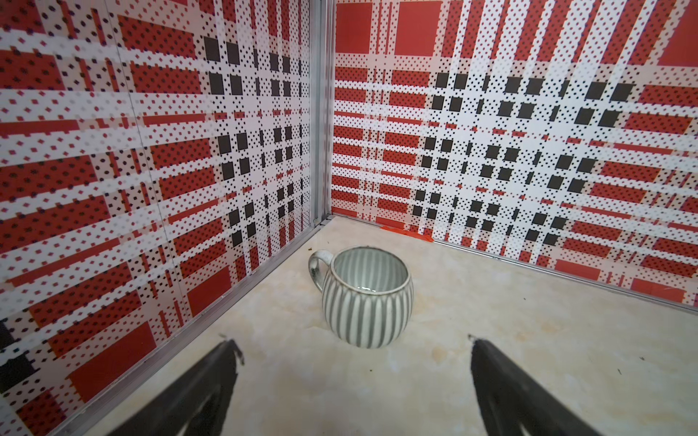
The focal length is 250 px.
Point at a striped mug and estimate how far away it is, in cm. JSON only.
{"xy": [364, 302], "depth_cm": 23.5}
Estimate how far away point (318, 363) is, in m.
0.251
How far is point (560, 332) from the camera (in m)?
0.311
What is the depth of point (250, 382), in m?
0.230
